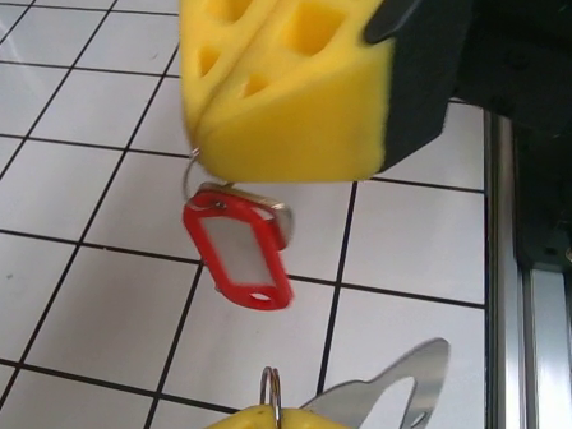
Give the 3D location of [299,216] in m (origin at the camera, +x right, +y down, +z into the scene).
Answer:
(0.010, 0.002, 0.390)

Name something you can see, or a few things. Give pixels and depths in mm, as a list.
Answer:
- key (239,254): 116 mm

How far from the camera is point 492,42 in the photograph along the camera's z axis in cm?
13.5

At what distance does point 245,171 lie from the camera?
0.104 m

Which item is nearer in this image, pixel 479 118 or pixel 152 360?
pixel 152 360

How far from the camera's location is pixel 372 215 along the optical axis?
0.387 meters

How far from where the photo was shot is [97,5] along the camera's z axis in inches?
22.83

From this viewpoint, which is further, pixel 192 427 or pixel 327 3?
pixel 192 427

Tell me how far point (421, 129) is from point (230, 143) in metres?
0.049

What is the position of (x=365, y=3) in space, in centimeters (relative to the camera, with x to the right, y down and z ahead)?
(1.4, -3.7, 9.2)

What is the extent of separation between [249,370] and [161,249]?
0.118 meters

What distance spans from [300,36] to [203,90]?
0.022m

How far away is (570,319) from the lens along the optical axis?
0.331 metres

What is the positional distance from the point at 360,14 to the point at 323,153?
1.04 inches

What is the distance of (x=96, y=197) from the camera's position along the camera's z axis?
41.1cm

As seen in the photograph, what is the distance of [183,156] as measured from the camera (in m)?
0.433

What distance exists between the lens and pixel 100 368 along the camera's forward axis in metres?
0.322

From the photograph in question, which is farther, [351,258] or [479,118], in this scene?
[479,118]
